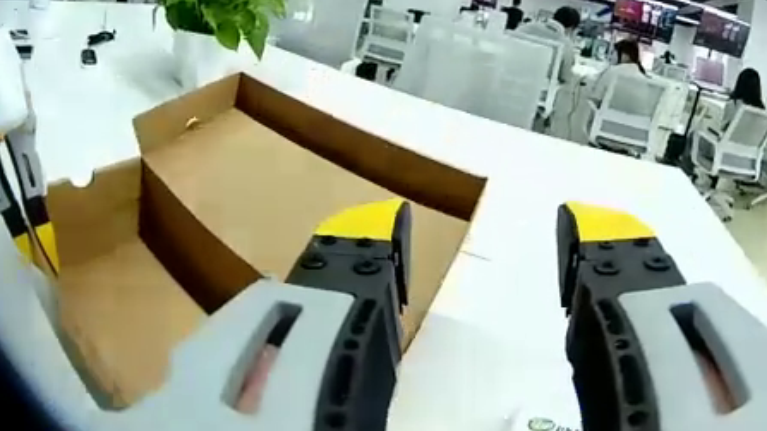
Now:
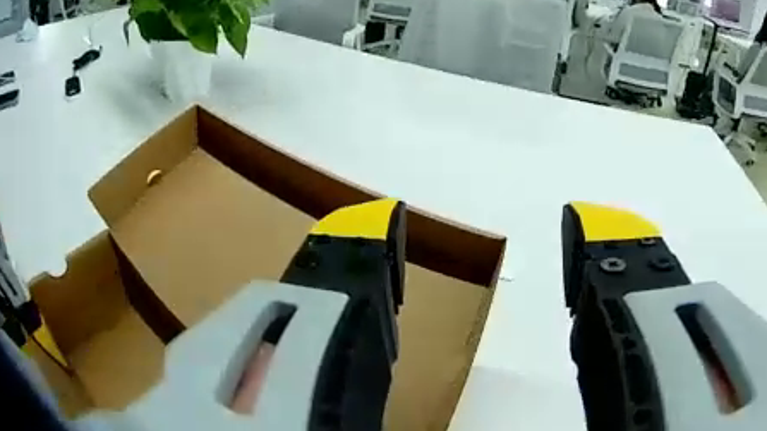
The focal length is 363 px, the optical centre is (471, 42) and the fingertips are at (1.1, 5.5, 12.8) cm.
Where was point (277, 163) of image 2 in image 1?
[313, 120]
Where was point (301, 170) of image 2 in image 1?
[335, 126]
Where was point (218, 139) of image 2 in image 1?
[257, 101]
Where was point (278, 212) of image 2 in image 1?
[308, 165]
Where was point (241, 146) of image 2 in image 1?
[279, 106]
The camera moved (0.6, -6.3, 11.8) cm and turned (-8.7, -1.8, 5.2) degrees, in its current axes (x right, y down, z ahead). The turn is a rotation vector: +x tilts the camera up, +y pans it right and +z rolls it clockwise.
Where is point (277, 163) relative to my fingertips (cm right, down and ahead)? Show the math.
Match in image 1: (313, 120)
Lens distortion: too large to triangulate
Depth: about 23.5 cm
Right of the camera: about -14.8 cm
Down from the camera: about 9.3 cm
From the fingertips = (right, down, depth) - fingertips = (-14.8, 9.3, 23.5) - (1.1, 5.5, 12.8) = (-15.9, 3.8, 10.7) cm
Between the fingers? no
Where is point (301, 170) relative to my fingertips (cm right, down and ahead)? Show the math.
Match in image 1: (335, 126)
Lens distortion: too large to triangulate
Depth: about 23.0 cm
Right of the camera: about -12.4 cm
Down from the camera: about 9.3 cm
From the fingertips = (right, down, depth) - fingertips = (-12.4, 9.3, 23.0) - (1.1, 5.5, 12.8) = (-13.5, 3.8, 10.2) cm
Between the fingers? no
